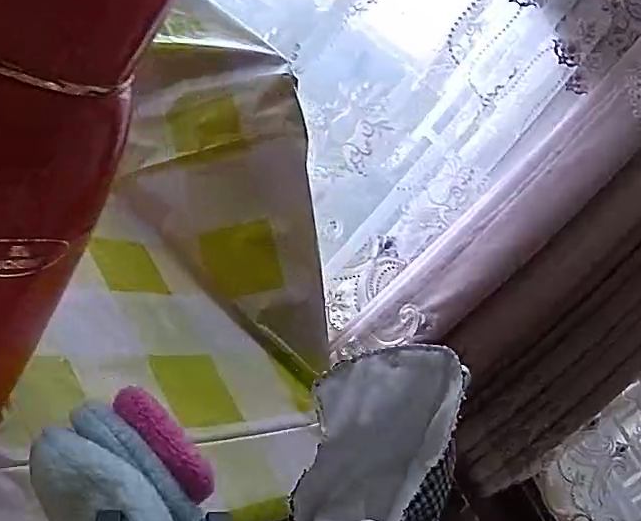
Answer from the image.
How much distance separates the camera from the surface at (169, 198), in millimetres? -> 479 mm.
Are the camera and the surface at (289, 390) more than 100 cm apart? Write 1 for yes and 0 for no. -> 0
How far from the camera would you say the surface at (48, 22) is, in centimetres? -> 15.7 cm.
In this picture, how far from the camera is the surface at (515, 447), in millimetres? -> 1762 mm.
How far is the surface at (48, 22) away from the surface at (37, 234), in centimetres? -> 7.0 cm.
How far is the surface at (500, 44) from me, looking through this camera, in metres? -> 1.054 m.
